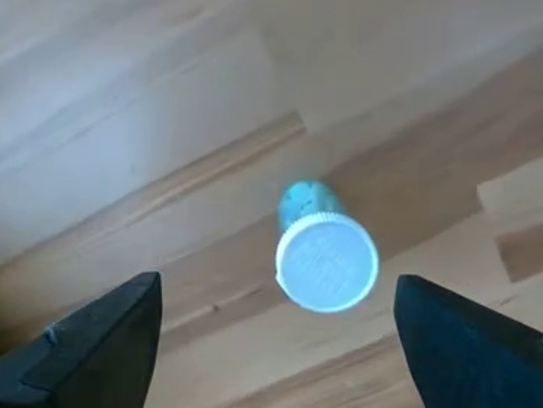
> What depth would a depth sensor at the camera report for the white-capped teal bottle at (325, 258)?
Roughly 0.123 m.
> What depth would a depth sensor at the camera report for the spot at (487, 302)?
Roughly 0.194 m.
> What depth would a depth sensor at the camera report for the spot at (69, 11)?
Roughly 0.164 m.
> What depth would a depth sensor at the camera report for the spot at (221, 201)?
Roughly 0.183 m.
